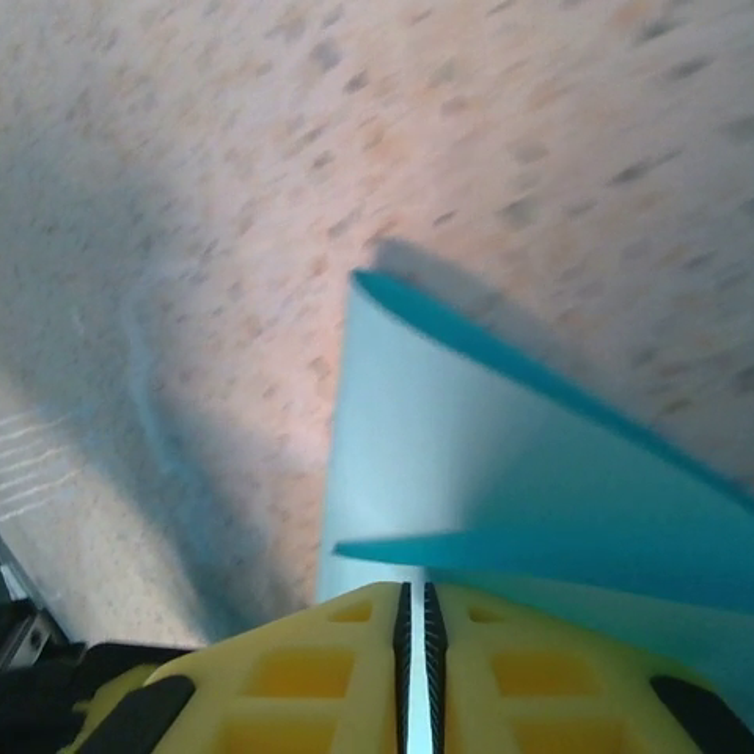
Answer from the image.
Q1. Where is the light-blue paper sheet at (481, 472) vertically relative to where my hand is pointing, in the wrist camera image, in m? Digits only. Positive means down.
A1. -0.02

